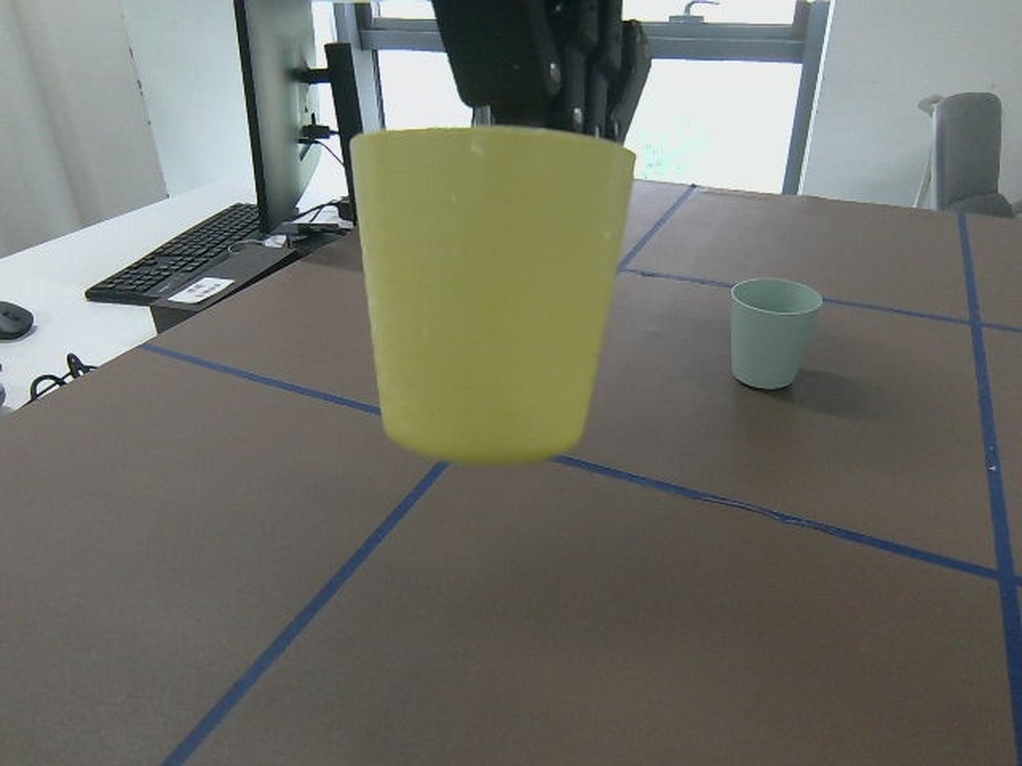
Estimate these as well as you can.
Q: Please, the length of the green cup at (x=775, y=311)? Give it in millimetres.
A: I'd say 102 millimetres.
